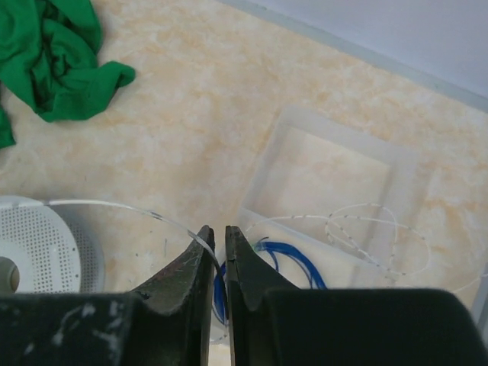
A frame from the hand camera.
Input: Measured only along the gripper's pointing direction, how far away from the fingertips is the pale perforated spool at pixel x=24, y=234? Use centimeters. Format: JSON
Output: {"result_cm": 12.3}
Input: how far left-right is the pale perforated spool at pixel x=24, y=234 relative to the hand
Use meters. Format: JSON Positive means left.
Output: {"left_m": 0.236}
